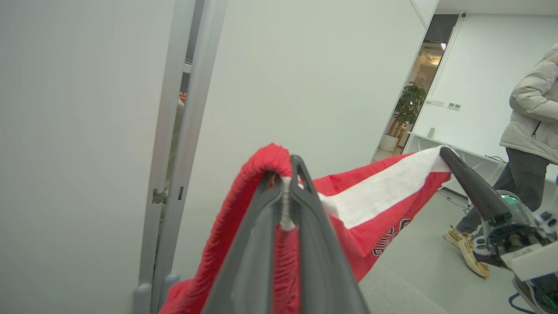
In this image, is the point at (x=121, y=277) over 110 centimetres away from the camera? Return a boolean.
False
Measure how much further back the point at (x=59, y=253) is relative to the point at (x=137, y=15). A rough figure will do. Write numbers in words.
Five centimetres
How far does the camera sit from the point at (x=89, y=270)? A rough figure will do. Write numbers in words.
Forty centimetres
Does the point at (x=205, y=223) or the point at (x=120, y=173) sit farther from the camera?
The point at (x=205, y=223)
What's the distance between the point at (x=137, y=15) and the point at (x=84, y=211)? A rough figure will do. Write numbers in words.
Thirty-four centimetres
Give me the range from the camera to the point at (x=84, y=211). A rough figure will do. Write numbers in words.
Thirty-six centimetres
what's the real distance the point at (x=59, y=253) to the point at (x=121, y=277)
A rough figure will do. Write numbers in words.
Fourteen centimetres
